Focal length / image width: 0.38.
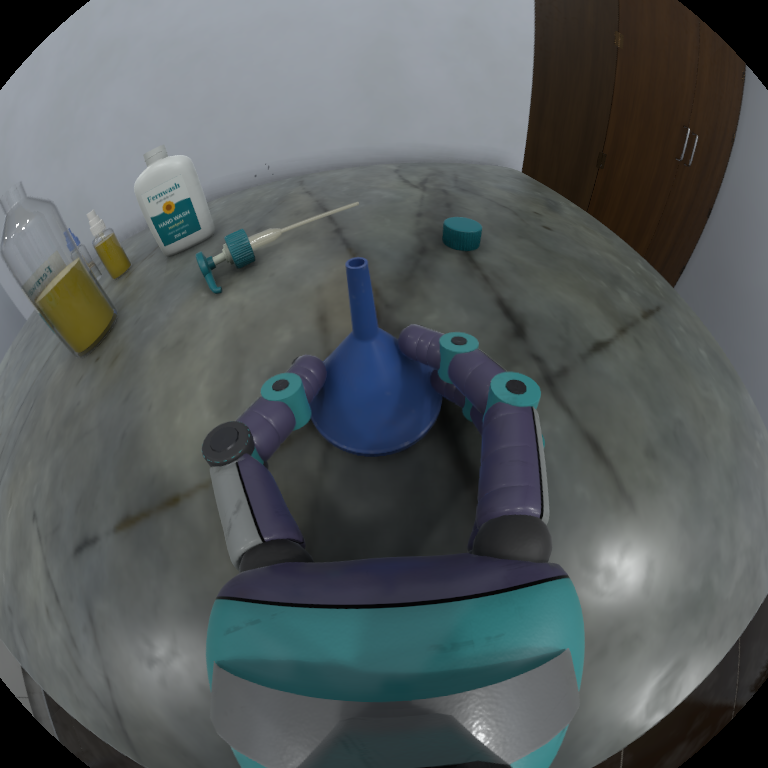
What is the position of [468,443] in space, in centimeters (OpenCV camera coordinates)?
(3.6, 2.5, 11.9)

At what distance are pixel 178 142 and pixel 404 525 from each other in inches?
25.63

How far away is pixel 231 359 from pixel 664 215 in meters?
1.997

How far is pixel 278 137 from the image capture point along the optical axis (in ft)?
1.168

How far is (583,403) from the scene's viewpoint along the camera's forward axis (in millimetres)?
125

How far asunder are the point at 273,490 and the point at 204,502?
0.227ft

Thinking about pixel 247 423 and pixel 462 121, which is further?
pixel 462 121

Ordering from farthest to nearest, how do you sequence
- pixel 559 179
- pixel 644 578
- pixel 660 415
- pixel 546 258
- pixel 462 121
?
pixel 559 179 > pixel 462 121 > pixel 546 258 > pixel 660 415 > pixel 644 578

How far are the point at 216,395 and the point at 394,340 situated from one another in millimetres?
102

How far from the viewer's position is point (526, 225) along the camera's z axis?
24.7 centimetres

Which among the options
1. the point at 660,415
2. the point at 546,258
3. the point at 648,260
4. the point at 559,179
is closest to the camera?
the point at 660,415

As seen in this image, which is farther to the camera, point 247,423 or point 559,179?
point 559,179

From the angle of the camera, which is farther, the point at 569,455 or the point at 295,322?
the point at 295,322

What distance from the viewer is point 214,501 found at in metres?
0.107

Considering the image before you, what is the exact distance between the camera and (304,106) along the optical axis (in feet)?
1.043

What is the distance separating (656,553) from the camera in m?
0.075

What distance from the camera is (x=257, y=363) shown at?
0.151m

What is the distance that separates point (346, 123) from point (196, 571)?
594mm

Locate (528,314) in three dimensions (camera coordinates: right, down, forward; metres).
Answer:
(0.091, -0.044, 0.164)

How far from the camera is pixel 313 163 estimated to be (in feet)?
1.351

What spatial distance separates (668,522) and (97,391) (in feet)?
1.227

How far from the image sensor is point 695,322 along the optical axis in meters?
0.162

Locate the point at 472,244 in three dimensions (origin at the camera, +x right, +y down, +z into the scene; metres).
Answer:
(0.070, -0.110, 0.206)
